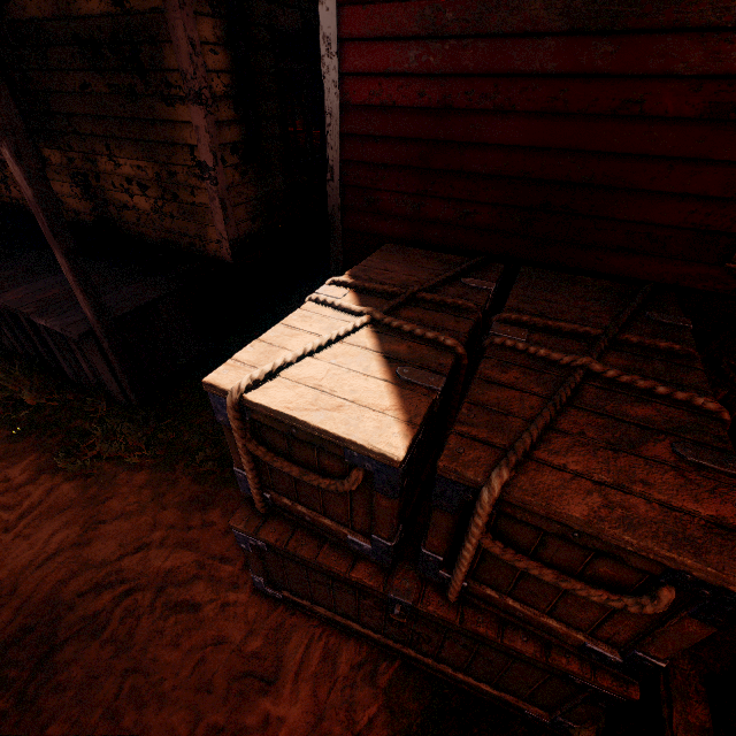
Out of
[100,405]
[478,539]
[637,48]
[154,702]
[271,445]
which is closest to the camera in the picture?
[478,539]

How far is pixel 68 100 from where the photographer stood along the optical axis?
14.8 ft

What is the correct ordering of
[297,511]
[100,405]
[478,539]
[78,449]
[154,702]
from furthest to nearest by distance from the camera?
[100,405] → [78,449] → [154,702] → [297,511] → [478,539]

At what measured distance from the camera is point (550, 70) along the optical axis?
252 cm

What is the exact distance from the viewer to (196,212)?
4559 mm

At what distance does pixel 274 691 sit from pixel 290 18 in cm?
656

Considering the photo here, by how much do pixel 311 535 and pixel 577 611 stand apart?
127 centimetres

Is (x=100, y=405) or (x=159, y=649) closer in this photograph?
(x=159, y=649)

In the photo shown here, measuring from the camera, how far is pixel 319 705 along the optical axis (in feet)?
7.04

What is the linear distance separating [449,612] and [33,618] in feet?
9.10

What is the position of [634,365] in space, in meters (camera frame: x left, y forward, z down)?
(-1.29, 1.78, -0.01)

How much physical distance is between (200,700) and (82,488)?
82.4 inches

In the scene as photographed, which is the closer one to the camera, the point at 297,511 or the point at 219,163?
the point at 297,511

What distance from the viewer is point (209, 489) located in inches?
128

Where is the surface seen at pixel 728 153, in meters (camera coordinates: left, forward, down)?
(-2.31, 2.36, -1.37)

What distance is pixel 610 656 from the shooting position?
4.87ft

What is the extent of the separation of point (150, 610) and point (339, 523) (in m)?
1.70

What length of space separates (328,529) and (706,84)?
3.46 metres

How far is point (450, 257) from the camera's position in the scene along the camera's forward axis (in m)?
2.87

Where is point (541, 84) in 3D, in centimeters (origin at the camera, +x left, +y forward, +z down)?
(-122, 258, -199)

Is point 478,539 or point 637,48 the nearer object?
point 478,539

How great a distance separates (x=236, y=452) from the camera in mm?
1937

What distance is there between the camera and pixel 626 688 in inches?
59.9
